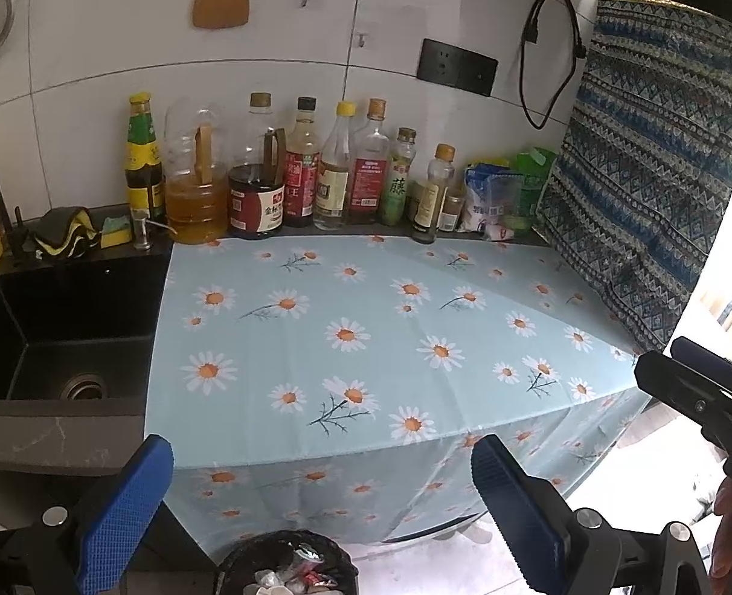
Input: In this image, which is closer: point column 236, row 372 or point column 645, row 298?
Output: point column 236, row 372
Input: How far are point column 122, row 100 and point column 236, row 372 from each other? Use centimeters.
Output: 52.8
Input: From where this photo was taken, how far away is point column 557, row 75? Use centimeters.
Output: 67.5
